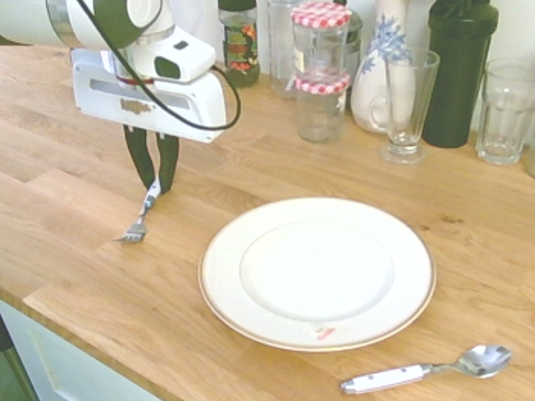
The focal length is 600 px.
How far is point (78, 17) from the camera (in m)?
0.540
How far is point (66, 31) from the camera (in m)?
0.554
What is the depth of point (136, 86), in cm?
69.0
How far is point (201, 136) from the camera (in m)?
0.706
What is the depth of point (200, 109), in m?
0.679
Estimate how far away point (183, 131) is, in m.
0.714
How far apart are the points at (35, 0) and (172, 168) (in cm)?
27.3
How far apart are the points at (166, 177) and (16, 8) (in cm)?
27.8
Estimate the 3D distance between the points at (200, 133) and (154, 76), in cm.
8.0
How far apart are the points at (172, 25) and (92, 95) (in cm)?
14.4
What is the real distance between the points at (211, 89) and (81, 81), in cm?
17.4
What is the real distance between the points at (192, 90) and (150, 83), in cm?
6.1
